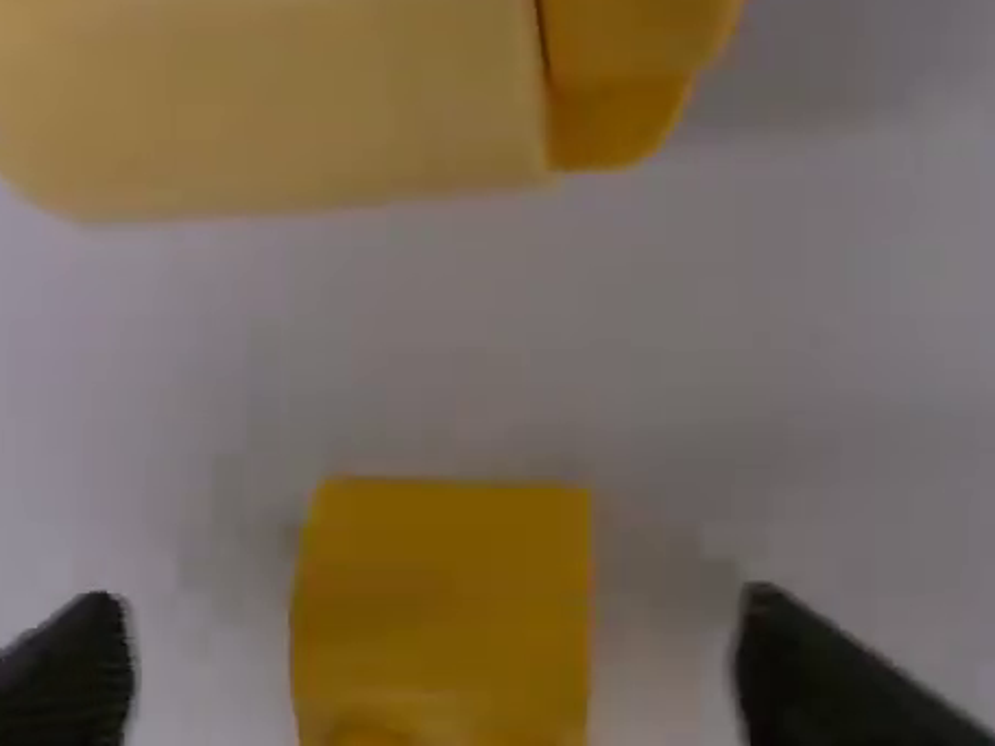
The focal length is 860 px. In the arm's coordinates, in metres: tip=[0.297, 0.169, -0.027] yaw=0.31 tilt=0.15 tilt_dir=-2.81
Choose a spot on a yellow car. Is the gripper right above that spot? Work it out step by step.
Yellow car: at (249, 75)
Spot straight below the gripper: (430, 637)
Error right in the image ≈ -0.004 m
Error up in the image ≈ 0.065 m
Image right, in the arm's axes = (cos(yaw), sin(yaw)) = (cos(0.31), sin(0.31)) = (0.952, 0.305)
Image up, in the arm's axes = (-sin(yaw), cos(yaw)) = (-0.305, 0.952)
Move = error right × image right + error up × image up = -0.004 × (0.952, 0.305) + 0.065 × (-0.305, 0.952) = (-0.024, 0.061) m
New position = tip + move = (0.297, 0.169) + (-0.024, 0.061) = (0.273, 0.230) m
Length of the move = √((-0.024)² + 0.061²) = 0.066 m
Lined up (within 0.02 m)? 0.066 ≥ 0.02, so no
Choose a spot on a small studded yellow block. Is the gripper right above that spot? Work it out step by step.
Small studded yellow block: at (444, 590)
Spot straight below the gripper: (430, 637)
Error right in the image ≈ 0.002 m
Error up in the image ≈ 0.013 m
Image right, in the arm's axes = (cos(yaw), sin(yaw)) = (cos(0.31), sin(0.31)) = (0.952, 0.305)
Image up, in the arm's axes = (-sin(yaw), cos(yaw)) = (-0.305, 0.952)
Move = error right × image right + error up × image up = 0.002 × (0.952, 0.305) + 0.013 × (-0.305, 0.952) = (-0.002, 0.013) m
New position = tip + move = (0.297, 0.169) + (-0.002, 0.013) = (0.295, 0.182) m
Length of the move = √((-0.002)² + 0.013²) = 0.013 m
Lined up (within 0.02 m)? 0.013 < 0.02, so yes
